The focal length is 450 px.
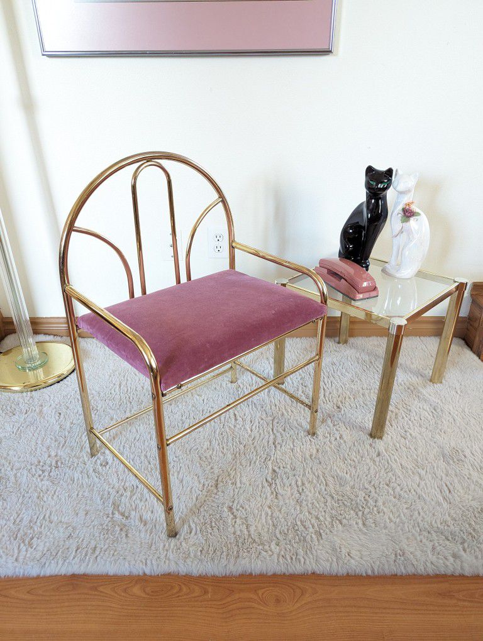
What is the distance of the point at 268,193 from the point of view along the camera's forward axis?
167cm

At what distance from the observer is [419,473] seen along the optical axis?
1220 millimetres

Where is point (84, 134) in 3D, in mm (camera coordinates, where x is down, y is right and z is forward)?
(-647, -544, 1547)

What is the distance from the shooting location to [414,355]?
178 centimetres

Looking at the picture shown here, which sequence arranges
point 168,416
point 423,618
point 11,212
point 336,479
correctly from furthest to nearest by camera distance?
1. point 11,212
2. point 168,416
3. point 336,479
4. point 423,618

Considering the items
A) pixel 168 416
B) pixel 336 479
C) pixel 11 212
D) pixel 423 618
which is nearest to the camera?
pixel 423 618

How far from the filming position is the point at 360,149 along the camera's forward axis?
1.61 m

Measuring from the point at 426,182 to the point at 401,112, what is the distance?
270 mm

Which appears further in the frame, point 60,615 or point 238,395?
point 238,395

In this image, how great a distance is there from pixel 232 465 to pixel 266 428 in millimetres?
184

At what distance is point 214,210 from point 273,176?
0.82 ft

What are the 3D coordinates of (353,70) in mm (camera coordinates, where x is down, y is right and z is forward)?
(-834, 374, 1484)

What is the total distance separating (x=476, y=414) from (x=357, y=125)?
106 cm

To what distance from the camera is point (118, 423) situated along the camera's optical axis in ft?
4.08

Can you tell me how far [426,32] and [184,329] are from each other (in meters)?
1.28

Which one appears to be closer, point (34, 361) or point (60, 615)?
point (60, 615)

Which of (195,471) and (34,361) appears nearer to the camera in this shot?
(195,471)

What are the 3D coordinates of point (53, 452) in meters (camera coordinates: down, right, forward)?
(0.38, -0.54, 1.29)

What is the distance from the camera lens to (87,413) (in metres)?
1.19

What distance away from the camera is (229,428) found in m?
1.38

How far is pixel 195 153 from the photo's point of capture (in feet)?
5.21

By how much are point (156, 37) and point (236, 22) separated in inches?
10.0

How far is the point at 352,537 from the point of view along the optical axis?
41.1 inches
